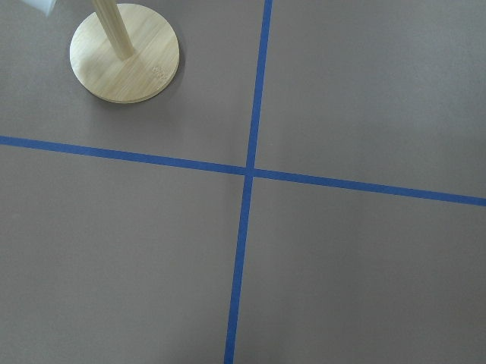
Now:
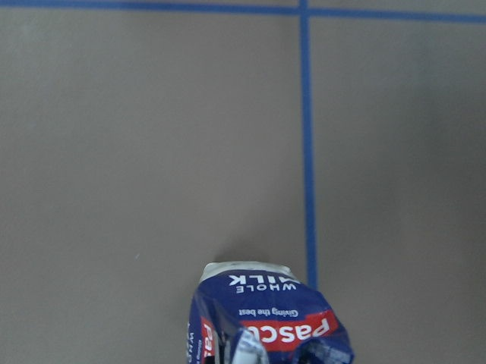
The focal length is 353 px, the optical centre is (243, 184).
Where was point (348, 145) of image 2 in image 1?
[269, 299]
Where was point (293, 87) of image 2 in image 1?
[229, 240]
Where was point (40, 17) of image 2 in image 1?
[18, 152]
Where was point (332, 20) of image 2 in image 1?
[273, 181]
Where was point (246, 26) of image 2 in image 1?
[196, 179]
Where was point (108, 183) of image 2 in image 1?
[51, 311]
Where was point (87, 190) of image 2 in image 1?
[32, 316]
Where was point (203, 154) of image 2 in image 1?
[138, 294]
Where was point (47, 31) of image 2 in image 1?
[22, 166]
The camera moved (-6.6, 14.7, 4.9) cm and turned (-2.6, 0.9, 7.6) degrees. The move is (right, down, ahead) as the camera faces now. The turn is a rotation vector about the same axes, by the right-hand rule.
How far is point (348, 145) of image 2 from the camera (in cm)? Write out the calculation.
Same point in image 1: (269, 299)
Lens distortion: small
Without the rotation = (269, 299) rotated by (2.6, -0.9, -7.6) degrees = (277, 277)
Parallax in y = 277 - 145 = 132 px
Pixels from centre = 277 - 184 = 93 px
Depth = (focal length * move down - pixels from centre * move ahead) / parallax = (353 * 14.7 - 93 * 4.9) / 132 = (5189.1 - 455.7) / 132 = 4733.4 / 132 = 35.9 cm
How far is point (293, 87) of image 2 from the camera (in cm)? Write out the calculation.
Same point in image 1: (229, 240)
Lens distortion: small
Without the rotation = (229, 240) rotated by (2.6, -0.9, -7.6) degrees = (230, 225)
Parallax in y = 225 - 87 = 138 px
Pixels from centre = 225 - 184 = 41 px
Depth = (focal length * move down - pixels from centre * move ahead) / parallax = (353 * 14.7 - 41 * 4.9) / 138 = (5189.1 - 200.9) / 138 = 4988.2 / 138 = 36.1 cm
